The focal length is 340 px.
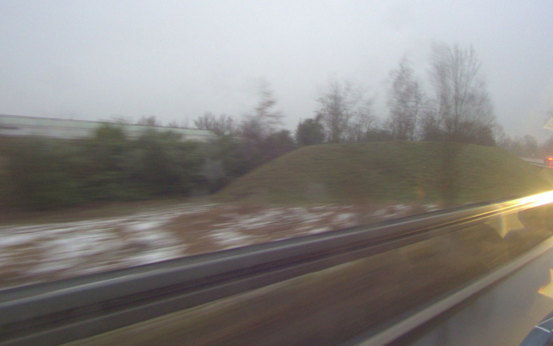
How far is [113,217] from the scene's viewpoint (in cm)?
1564

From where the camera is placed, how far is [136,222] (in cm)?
1392

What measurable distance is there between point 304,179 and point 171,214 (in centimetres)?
942

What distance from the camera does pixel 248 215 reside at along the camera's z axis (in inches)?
575

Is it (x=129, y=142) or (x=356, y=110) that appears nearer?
(x=129, y=142)

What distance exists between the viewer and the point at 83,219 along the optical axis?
15.5 metres

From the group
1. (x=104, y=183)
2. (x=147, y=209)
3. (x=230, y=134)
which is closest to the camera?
(x=147, y=209)

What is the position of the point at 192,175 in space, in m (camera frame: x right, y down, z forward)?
(-6.01, 0.19, 24.23)

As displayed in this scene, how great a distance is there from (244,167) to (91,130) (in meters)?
11.6

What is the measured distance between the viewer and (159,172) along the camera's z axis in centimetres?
2222

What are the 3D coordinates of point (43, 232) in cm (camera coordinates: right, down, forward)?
(-866, 211, 1267)

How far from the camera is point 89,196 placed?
66.1 ft

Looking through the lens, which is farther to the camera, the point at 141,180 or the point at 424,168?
the point at 424,168

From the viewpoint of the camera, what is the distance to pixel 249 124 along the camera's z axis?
3147cm

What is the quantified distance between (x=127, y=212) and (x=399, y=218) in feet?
42.6

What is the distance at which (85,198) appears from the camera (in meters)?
19.3

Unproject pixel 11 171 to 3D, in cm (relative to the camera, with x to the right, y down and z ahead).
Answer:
(-1253, -5, 1593)

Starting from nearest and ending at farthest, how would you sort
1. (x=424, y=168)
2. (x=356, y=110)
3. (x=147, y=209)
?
(x=147, y=209) → (x=424, y=168) → (x=356, y=110)

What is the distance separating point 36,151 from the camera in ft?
54.3

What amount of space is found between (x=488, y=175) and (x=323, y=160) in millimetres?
11384

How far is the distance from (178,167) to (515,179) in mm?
24053

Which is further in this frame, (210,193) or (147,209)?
(210,193)

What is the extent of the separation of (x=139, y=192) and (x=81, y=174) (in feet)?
11.4
